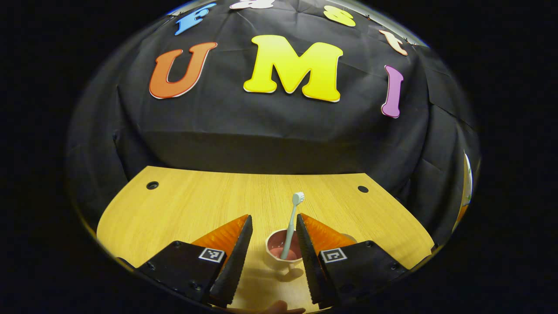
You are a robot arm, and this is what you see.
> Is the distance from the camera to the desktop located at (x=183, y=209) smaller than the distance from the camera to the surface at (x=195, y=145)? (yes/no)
yes
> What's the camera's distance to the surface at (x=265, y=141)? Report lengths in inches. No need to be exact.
18 inches
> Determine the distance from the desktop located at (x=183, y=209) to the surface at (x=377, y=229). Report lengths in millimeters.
532 millimeters
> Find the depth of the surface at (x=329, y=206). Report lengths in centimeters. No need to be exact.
37 centimeters
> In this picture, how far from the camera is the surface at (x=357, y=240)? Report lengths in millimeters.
246 millimeters
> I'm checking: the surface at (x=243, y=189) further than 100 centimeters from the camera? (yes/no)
no
